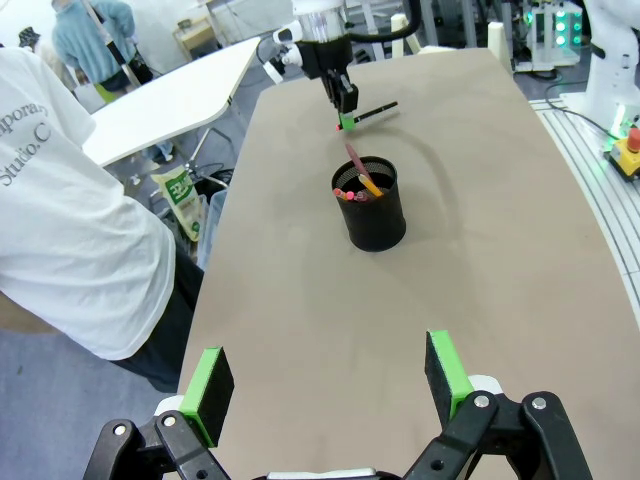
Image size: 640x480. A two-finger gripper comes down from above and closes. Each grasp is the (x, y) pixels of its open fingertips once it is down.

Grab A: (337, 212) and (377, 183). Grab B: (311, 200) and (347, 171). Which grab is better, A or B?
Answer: A

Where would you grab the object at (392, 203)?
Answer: [[333, 210], [376, 175]]

